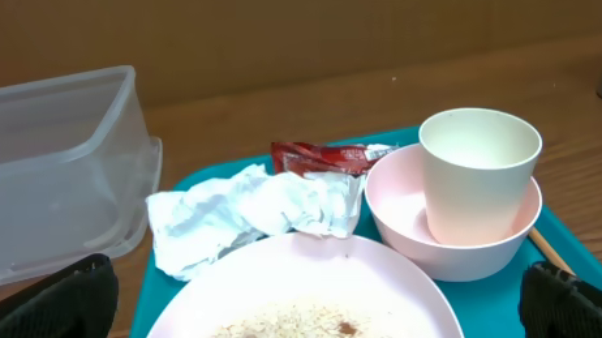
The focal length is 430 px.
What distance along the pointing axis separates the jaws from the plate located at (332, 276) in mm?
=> 146 millimetres
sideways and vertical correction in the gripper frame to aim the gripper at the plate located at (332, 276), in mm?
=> Right by 9 millimetres, down by 147 millimetres
